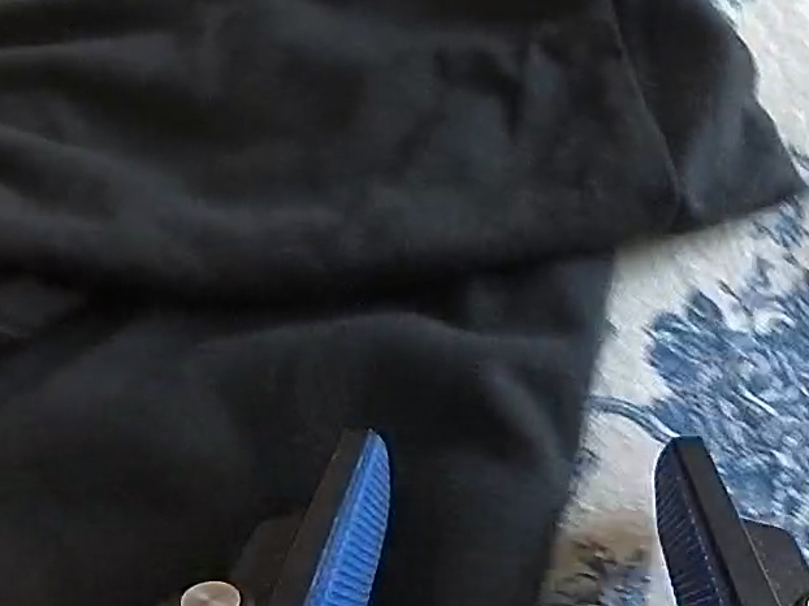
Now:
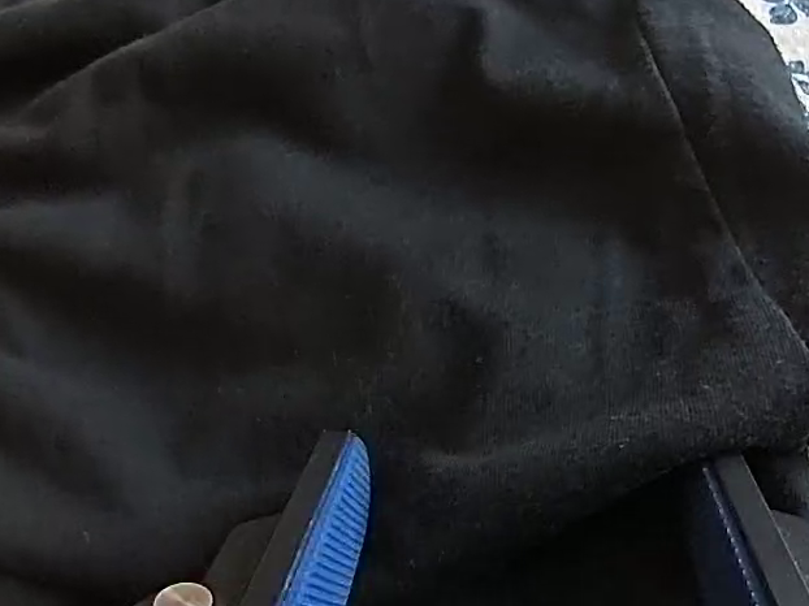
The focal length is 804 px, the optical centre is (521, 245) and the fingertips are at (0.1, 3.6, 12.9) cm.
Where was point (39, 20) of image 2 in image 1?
out of view
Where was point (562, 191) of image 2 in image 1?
[506, 27]
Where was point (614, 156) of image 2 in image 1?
[550, 3]
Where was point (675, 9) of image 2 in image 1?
out of view
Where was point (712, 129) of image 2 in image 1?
out of view
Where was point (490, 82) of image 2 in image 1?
out of view
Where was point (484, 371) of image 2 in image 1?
[424, 139]
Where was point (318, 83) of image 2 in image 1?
out of view
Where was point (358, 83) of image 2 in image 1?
out of view
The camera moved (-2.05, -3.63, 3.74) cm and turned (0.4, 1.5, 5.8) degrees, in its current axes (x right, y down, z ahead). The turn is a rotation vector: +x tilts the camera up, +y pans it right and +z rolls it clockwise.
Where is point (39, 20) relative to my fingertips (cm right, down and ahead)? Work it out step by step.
Same point in image 1: out of view, so can't triangulate
Estimated depth ≈ 20.2 cm
Right of the camera ≈ -14.4 cm
Down from the camera ≈ -6.7 cm
From the fingertips = (right, down, depth) − fingertips = (-14.4, -6.7, 20.2) − (0.1, 3.6, 12.9) = (-14.5, -10.3, 7.3) cm
Is that point where the fingertips would close? no
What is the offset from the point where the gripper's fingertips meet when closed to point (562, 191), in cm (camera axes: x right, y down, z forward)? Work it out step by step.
Same point in image 1: (506, 27)
Lens distortion: small
Without the rotation = (506, 27) rotated by (-0.4, -1.5, -5.8) degrees = (463, 36)
Shift in y = 36 − 191 = -155 px
Pixels from centre = 36 − 245 = -209 px
Depth = (focal length × move down − pixels from centre × move ahead) ÷ shift = (804 × (-3.63) − (-209) × 3.74) ÷ (-155) = (-2918.52 − (-781.66)) ÷ (-155) = -2136.86 ÷ (-155) = 13.8 cm
Right of the camera = (x − centre x) × depth ÷ focal length = (562 − 521) × 13.8 ÷ 804 = 0.7 cm
Down from the camera = (y − centre y) × depth ÷ focal length = (191 − 245) × 13.8 ÷ 804 = -0.9 cm
From the fingertips = (right, down, depth) − fingertips = (0.7, -0.9, 13.8) − (0.1, 3.6, 12.9) = (0.6, -4.5, 0.9) cm
Is that point where the fingertips would close? no
